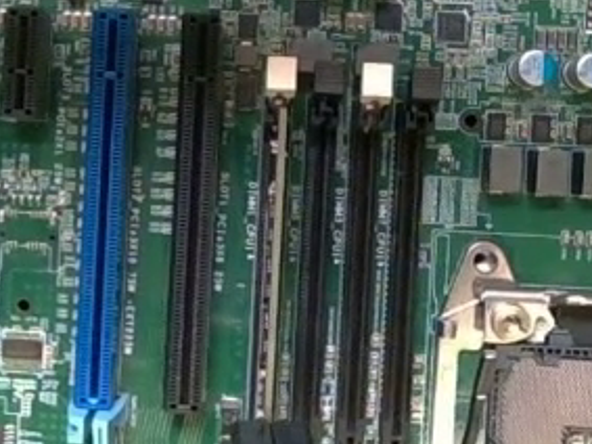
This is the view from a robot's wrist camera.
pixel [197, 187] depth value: 18 centimetres
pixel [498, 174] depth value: 19 centimetres
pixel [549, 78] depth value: 19 centimetres
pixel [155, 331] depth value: 20 centimetres
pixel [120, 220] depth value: 19 centimetres
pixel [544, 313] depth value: 20 centimetres
